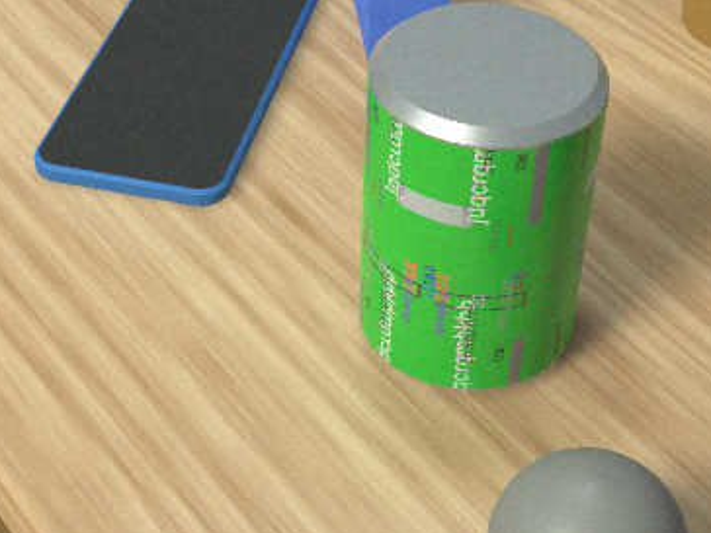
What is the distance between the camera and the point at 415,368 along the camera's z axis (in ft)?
1.76

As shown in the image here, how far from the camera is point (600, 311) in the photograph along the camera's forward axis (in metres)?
0.57

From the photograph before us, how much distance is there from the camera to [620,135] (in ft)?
2.12

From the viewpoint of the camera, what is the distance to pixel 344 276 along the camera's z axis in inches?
22.92

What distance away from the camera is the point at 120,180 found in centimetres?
60.7
